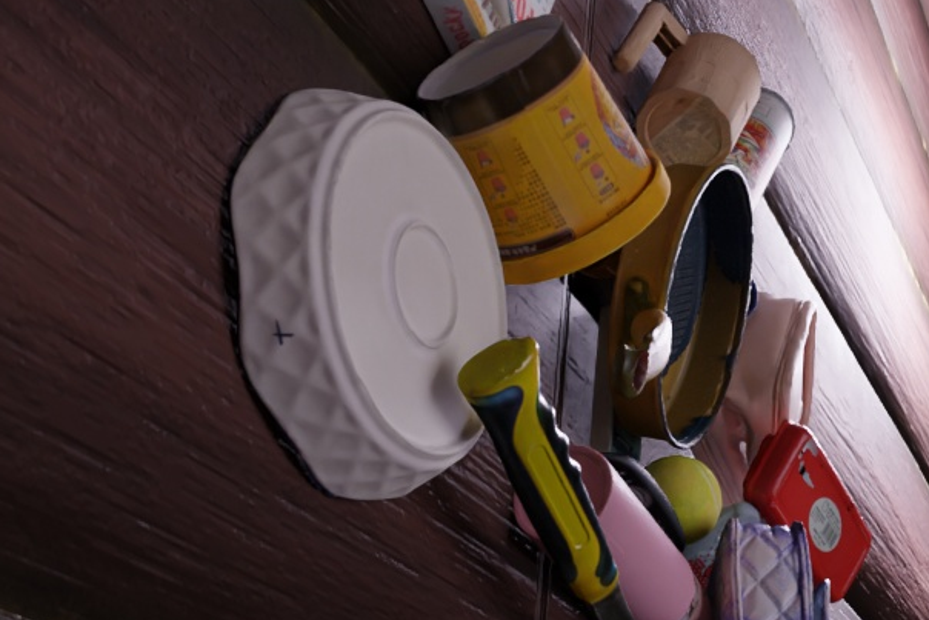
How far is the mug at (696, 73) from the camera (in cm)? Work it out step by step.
Edges: (613, 57), (745, 124)
Actual size ≈ 11.9 cm
Size in the image = √((745 − 613)² + (124 − 57)²) = 148 px
Focal length ≈ 1410 px
Distance = focal length × actual size / size in the image = 1410 × 11.9 / 148 = 113.4 cm
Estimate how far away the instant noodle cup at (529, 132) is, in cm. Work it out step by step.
Edges: (489, 33), (602, 260)
Actual size ≈ 14.3 cm
Size in the image = √((602 − 489)² + (260 − 33)²) = 254 px
Distance = focal length × actual size / size in the image = 1410 × 14.3 / 254 = 79.4 cm
